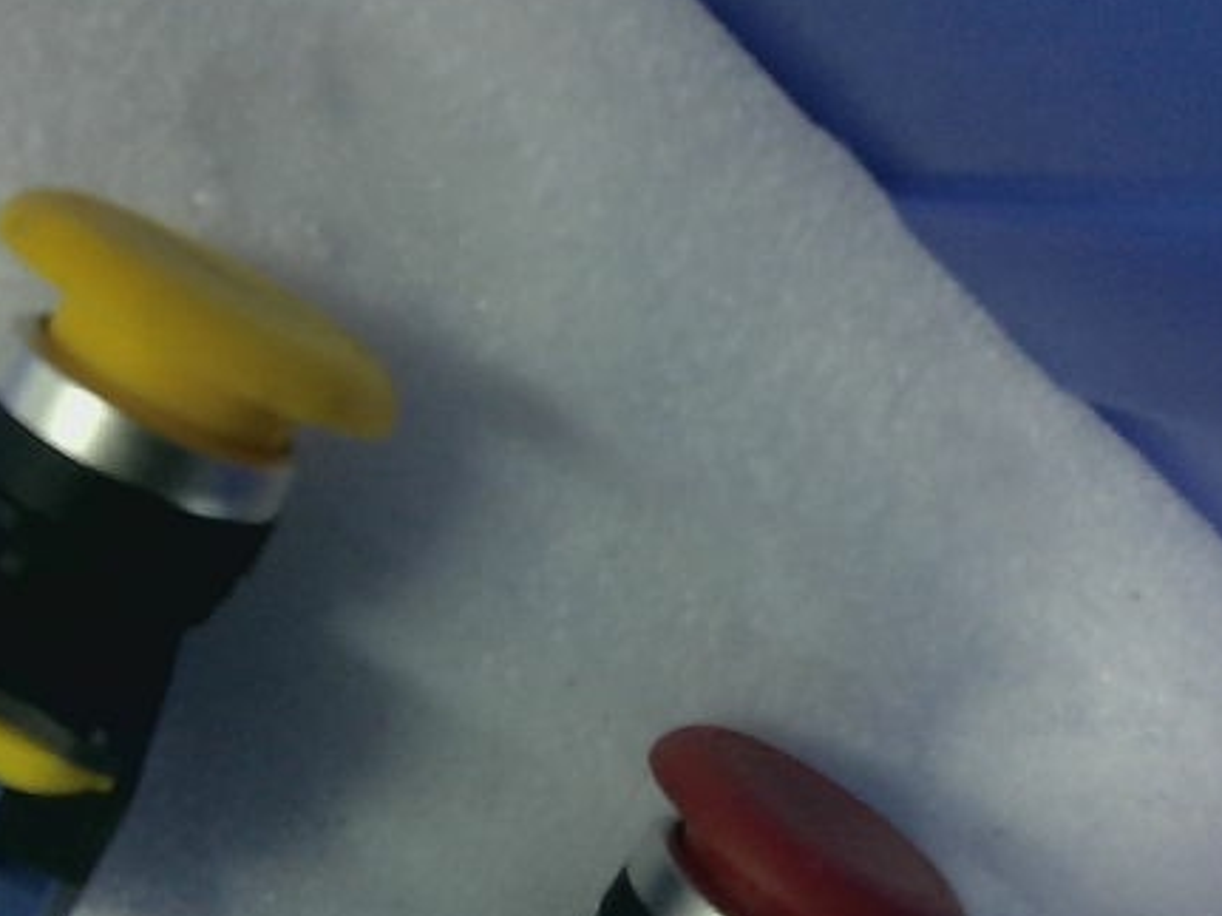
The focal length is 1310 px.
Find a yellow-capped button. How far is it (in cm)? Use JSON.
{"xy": [163, 324], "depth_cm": 11.3}
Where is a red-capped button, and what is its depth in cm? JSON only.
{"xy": [781, 849], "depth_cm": 13.6}
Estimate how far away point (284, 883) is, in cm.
15.7
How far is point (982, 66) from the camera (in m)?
0.102
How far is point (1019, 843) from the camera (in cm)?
16.7
